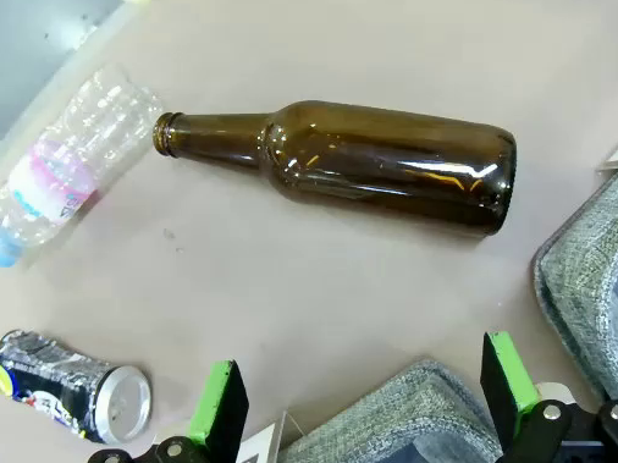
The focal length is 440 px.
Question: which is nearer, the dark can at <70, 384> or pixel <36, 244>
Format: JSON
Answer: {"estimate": "dark can at <70, 384>"}

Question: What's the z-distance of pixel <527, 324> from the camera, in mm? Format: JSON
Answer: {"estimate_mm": 225}

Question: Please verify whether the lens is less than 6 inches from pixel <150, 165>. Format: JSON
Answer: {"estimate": false}

